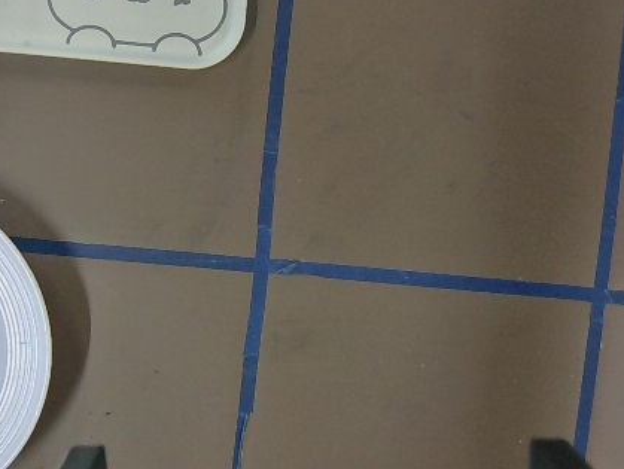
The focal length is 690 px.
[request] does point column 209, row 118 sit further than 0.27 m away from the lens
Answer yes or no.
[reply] yes
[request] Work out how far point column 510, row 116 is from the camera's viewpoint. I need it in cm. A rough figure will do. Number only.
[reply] 48
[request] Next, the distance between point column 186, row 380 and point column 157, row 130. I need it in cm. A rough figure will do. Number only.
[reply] 17
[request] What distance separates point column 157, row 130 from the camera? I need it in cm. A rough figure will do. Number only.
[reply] 45
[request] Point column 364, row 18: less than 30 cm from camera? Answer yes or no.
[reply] no
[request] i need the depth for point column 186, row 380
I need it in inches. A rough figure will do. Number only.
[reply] 19
